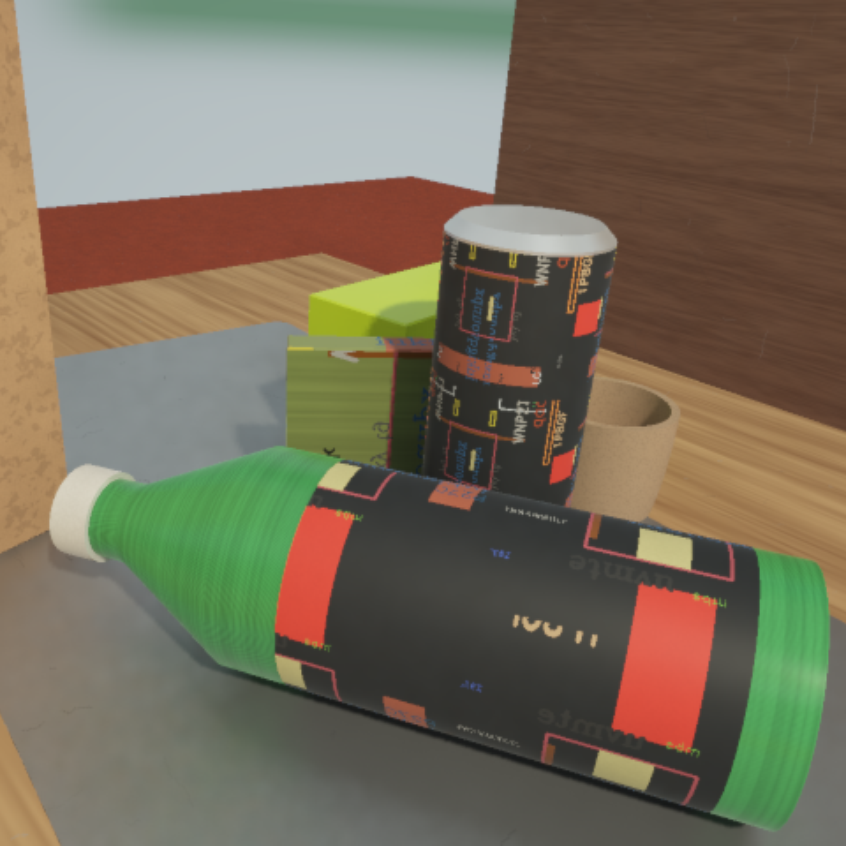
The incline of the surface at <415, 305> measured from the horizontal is 0 degrees.
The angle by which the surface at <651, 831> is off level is 0 degrees.
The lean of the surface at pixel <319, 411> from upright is 0 degrees.
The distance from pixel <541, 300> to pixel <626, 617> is 93 millimetres.
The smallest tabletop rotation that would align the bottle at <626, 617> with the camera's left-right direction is 16 degrees.
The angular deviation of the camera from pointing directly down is 65 degrees.
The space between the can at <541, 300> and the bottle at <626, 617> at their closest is 4 millimetres.
